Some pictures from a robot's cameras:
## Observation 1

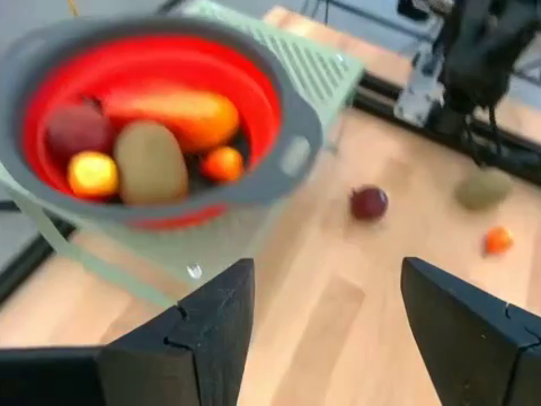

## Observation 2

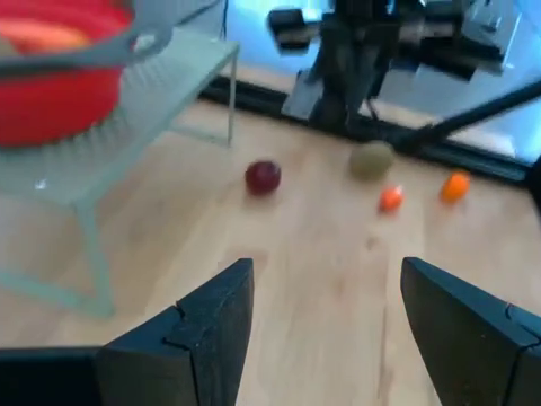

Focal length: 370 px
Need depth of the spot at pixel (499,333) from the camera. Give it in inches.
2.4
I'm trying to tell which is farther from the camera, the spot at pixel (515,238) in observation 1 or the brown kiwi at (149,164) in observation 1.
spot at pixel (515,238) in observation 1
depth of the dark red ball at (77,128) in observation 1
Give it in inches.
9.7
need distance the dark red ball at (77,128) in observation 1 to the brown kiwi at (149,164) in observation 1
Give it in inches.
2.0
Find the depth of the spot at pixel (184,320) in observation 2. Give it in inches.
2.7
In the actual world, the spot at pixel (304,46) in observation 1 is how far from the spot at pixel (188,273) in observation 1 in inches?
11.5
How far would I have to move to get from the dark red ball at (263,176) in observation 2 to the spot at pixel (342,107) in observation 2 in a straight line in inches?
9.0
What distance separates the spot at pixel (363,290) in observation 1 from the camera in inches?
16.8
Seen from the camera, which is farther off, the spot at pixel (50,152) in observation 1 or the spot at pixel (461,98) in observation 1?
spot at pixel (461,98) in observation 1
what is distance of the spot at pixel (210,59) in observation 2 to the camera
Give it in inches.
16.5
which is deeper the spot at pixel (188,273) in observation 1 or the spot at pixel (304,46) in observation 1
spot at pixel (304,46) in observation 1
